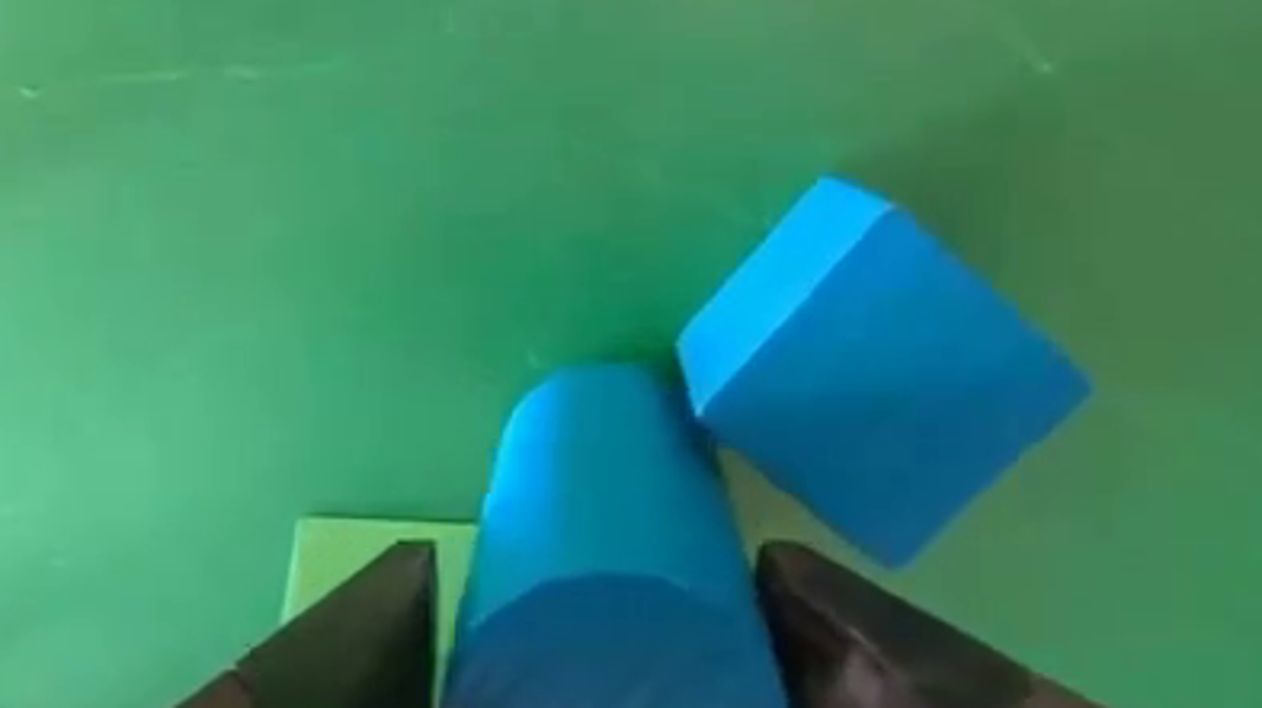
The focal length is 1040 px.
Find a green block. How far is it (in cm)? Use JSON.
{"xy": [331, 546], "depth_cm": 14.2}
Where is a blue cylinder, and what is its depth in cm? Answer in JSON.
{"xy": [600, 613], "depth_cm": 8.0}
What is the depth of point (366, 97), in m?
0.125
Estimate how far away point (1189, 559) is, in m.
0.137
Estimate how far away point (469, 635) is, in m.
0.081
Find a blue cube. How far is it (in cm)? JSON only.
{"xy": [885, 363], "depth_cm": 9.8}
